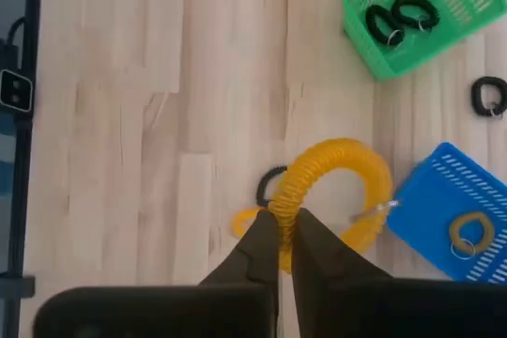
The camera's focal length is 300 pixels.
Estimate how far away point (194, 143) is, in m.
0.39
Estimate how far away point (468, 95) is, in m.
0.39
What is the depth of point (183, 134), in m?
0.40
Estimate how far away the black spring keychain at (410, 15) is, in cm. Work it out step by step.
True size ≈ 5.8 cm
Edge pixels: (392, 15), (438, 15)
Size in the image = 438 - 392 = 46 px
Depth = focal length * true size / size in the image = 300 * 5.8 / 46 = 37.8 cm
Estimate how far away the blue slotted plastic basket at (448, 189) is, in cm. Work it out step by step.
True size ≈ 12.0 cm
Edge pixels: (436, 266), (500, 182)
Size in the image = sqrt((500 - 436)^2 + (266 - 182)^2) = 106 px
Depth = focal length * true size / size in the image = 300 * 12.0 / 106 = 34.0 cm
